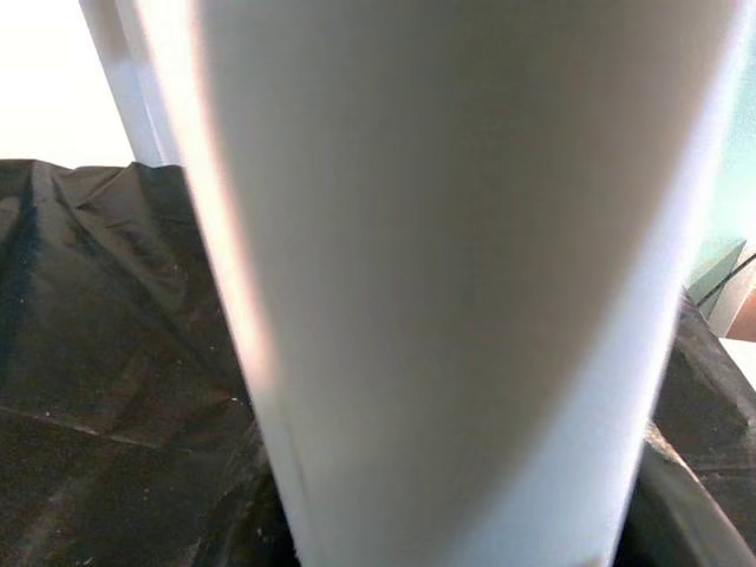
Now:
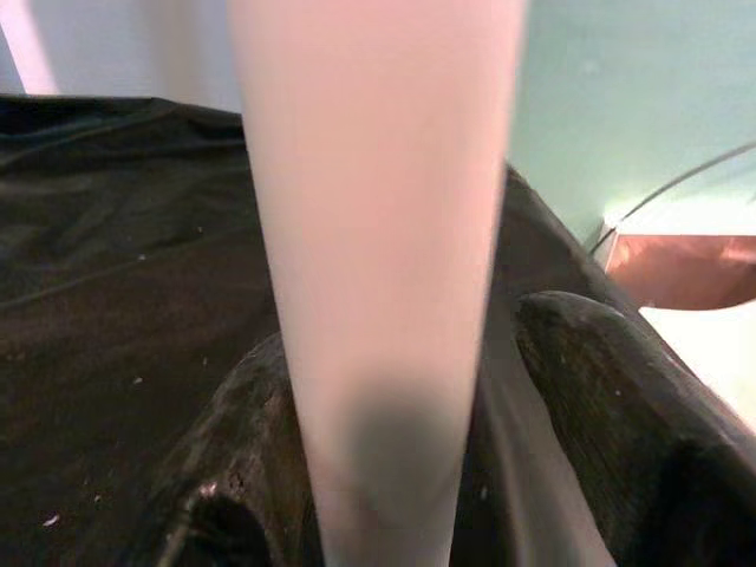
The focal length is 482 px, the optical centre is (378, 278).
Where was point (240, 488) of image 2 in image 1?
out of view
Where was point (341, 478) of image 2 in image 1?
out of view
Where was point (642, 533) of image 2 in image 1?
on the gripper
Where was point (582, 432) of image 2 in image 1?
on the gripper
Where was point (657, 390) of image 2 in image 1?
on the gripper
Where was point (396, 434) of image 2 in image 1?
out of view
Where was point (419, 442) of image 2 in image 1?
out of view
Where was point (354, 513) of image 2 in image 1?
out of view
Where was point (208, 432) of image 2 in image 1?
on the gripper
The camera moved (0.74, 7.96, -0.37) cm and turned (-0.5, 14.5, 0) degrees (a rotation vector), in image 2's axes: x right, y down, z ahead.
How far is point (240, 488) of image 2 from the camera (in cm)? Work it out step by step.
Match in image 1: out of view, so can't triangulate
Estimated depth ≈ 6.0 cm
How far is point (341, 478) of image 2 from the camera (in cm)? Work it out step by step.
Match in image 1: out of view, so can't triangulate
Estimated depth ≈ 7.3 cm
